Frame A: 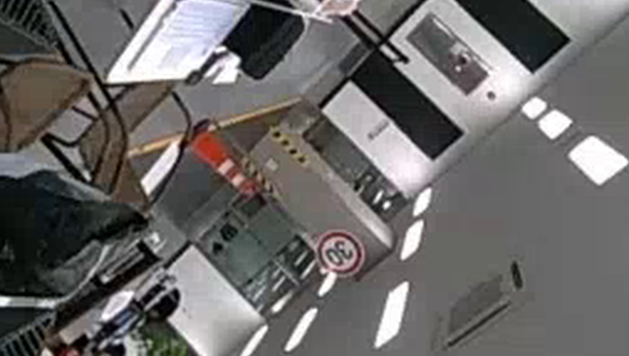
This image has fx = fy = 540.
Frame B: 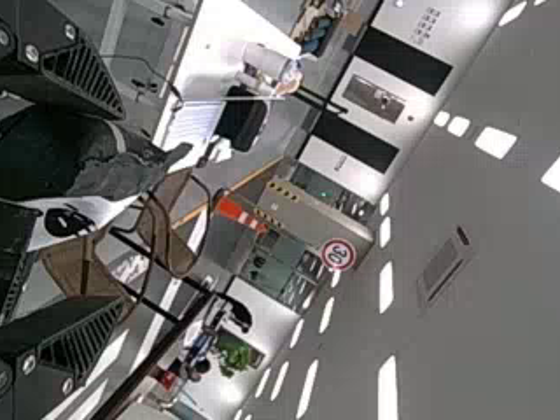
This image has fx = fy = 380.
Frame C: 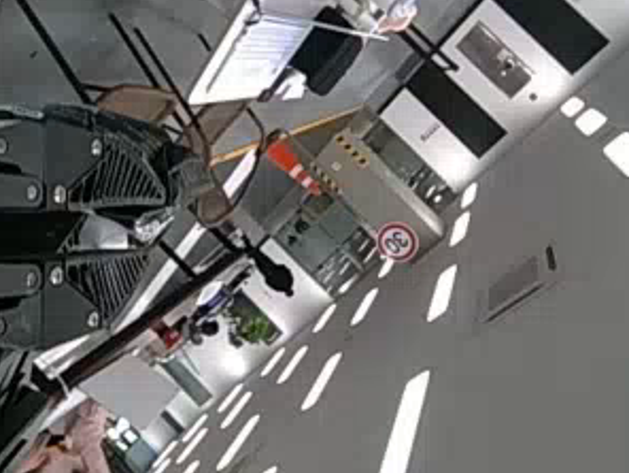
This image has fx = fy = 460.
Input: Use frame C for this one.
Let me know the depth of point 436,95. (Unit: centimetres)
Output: 778
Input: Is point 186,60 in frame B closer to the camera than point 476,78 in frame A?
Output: Yes.
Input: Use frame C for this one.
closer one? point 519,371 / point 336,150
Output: point 519,371
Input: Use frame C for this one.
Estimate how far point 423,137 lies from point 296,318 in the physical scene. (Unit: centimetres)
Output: 394
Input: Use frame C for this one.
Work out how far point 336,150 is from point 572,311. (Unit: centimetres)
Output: 462
